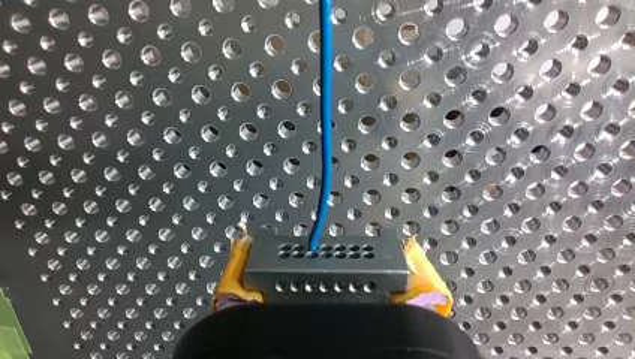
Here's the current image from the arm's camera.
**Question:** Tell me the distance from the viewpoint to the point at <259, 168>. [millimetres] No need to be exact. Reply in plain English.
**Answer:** The point at <259, 168> is at a depth of 242 mm.

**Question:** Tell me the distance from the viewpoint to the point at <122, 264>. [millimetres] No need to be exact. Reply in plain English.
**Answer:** The point at <122, 264> is at a depth of 278 mm.

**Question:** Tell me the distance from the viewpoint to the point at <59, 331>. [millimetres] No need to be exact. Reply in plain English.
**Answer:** The point at <59, 331> is at a depth of 314 mm.

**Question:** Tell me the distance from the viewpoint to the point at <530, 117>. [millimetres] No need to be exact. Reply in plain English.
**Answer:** The point at <530, 117> is at a depth of 209 mm.

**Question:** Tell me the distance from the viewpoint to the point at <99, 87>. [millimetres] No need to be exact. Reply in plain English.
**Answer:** The point at <99, 87> is at a depth of 225 mm.

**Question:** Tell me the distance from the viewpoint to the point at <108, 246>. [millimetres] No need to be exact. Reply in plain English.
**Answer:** The point at <108, 246> is at a depth of 273 mm.

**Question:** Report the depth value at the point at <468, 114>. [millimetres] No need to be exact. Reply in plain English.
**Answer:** The scene depth at the point at <468, 114> is 211 mm.

